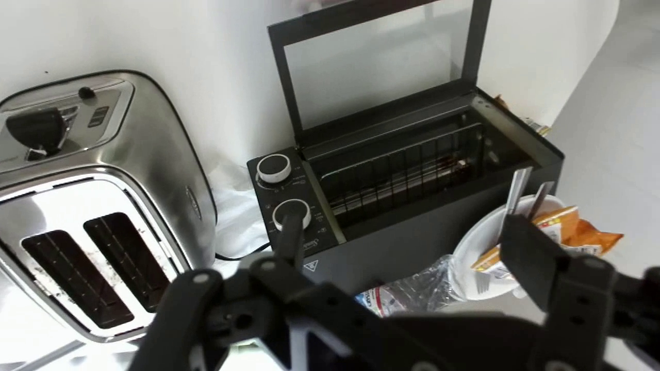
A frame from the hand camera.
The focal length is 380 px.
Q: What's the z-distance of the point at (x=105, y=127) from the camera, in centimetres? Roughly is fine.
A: 33 centimetres
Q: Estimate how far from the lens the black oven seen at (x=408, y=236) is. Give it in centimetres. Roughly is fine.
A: 44 centimetres
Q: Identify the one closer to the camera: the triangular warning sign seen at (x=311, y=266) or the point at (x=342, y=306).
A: the point at (x=342, y=306)
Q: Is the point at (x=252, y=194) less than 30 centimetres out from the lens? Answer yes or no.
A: no
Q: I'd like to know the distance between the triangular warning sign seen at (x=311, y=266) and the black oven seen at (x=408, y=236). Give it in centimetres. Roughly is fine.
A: 12 centimetres
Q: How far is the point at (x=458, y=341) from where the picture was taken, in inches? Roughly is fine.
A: 3 inches
